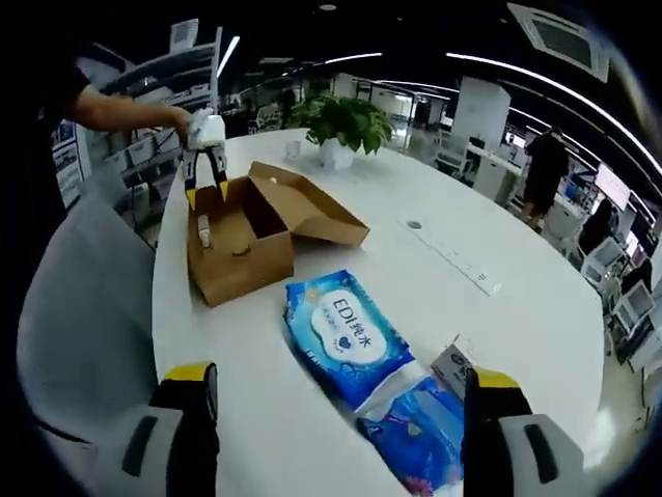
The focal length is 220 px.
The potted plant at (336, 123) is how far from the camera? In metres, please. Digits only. 0.672
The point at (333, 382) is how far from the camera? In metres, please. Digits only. 0.204
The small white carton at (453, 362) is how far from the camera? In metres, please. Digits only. 0.208
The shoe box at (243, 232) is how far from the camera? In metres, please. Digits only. 0.456
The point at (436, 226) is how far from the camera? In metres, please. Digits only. 0.534
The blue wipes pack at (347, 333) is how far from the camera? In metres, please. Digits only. 0.252
